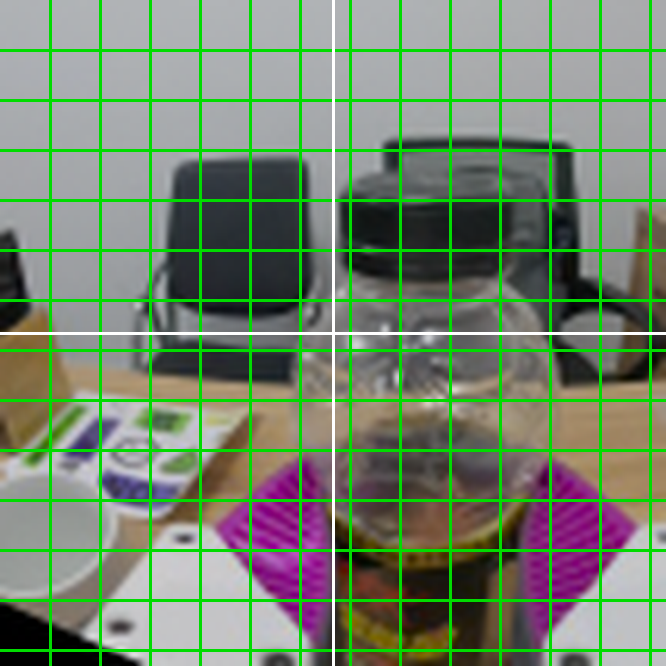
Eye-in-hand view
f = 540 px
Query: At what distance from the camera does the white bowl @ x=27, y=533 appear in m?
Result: Around 0.231 m.
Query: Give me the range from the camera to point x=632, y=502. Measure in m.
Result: Close to 0.309 m.
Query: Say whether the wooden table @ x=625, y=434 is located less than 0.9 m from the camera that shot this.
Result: yes
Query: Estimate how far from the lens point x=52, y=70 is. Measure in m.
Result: Looks like 1.493 m.
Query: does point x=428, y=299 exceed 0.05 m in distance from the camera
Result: yes
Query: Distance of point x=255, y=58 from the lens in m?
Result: Close to 1.400 m.
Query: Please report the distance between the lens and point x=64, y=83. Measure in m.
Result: Depth: 1.506 m.
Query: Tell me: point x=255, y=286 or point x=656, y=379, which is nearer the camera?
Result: Point x=656, y=379.
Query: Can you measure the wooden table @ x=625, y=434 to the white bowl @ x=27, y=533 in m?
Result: Roughly 0.415 m.
